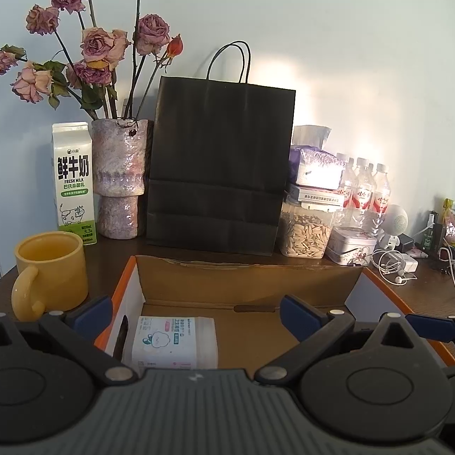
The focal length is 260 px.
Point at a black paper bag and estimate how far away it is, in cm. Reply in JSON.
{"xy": [216, 162], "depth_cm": 46.2}
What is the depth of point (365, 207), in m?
0.533
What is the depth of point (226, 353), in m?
0.264
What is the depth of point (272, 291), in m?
0.332
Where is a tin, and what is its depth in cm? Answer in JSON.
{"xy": [351, 246], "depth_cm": 47.6}
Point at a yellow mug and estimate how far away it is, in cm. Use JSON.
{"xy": [48, 272], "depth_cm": 26.6}
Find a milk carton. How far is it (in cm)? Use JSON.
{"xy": [73, 182], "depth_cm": 42.4}
